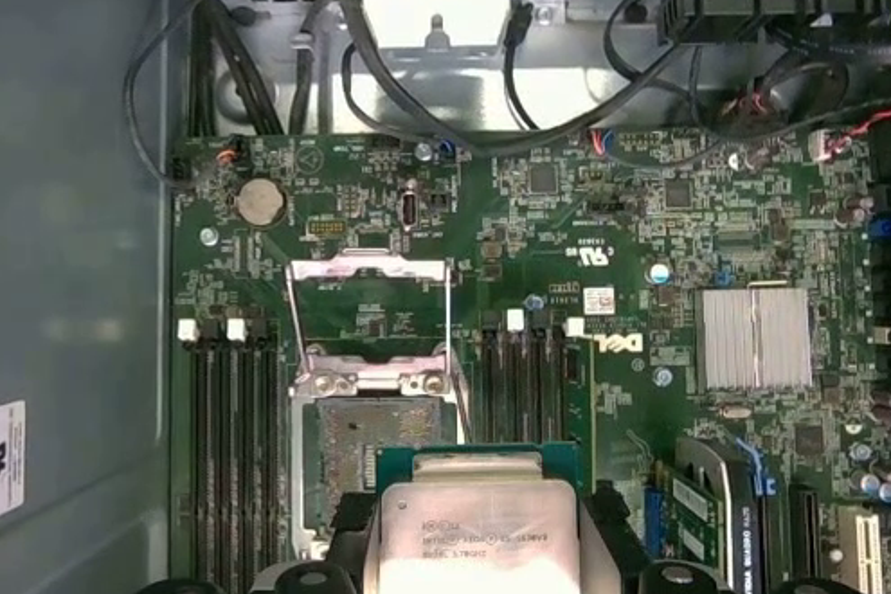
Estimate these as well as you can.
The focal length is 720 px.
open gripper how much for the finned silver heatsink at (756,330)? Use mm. 45 millimetres
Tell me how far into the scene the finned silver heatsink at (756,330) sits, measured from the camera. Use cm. 29.5 centimetres
